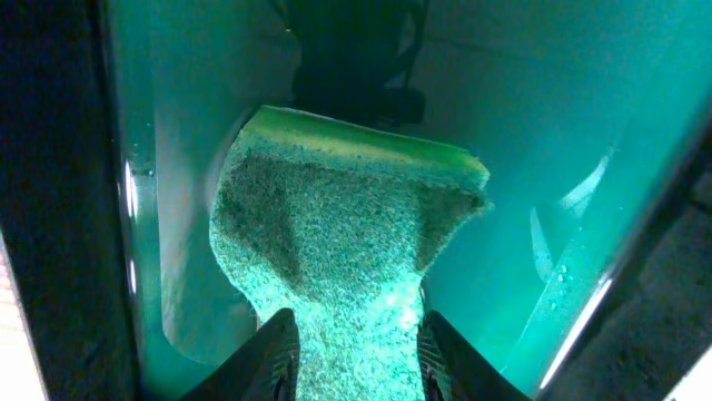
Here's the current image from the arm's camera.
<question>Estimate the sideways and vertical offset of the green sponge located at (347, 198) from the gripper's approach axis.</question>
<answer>0.1 in to the left and 1.3 in up.</answer>
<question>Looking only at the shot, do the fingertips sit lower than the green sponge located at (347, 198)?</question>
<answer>Yes.</answer>
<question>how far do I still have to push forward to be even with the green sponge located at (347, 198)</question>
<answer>0.5 in.</answer>
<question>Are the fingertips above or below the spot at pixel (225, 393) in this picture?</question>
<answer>Above.</answer>
